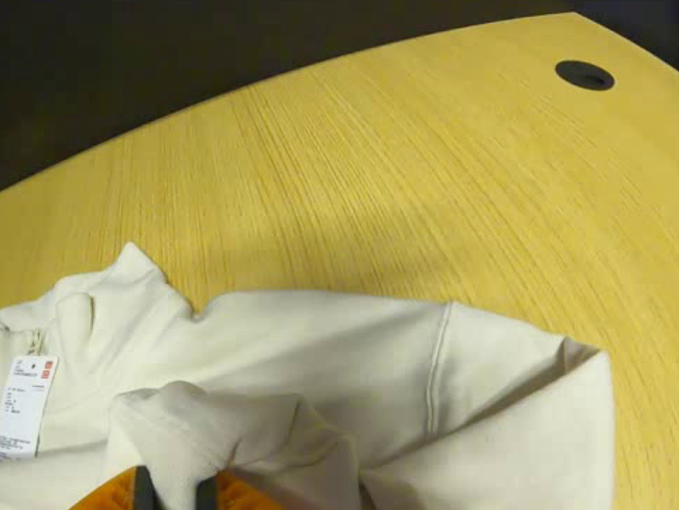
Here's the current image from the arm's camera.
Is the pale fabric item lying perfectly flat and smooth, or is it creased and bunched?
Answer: The pale fabric item is creased and bunched in places.
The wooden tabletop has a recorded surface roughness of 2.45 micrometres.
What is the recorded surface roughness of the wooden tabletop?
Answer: 2.45 micrometres
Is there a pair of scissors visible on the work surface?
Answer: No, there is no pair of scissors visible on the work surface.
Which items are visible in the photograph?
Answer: A wooden table, a pale garment with a tag, orange gripper fingers
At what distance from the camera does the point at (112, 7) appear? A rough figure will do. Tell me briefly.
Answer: Depth: 0.26 m.
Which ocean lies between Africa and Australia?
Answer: The Indian Ocean lies between Africa and Australia.
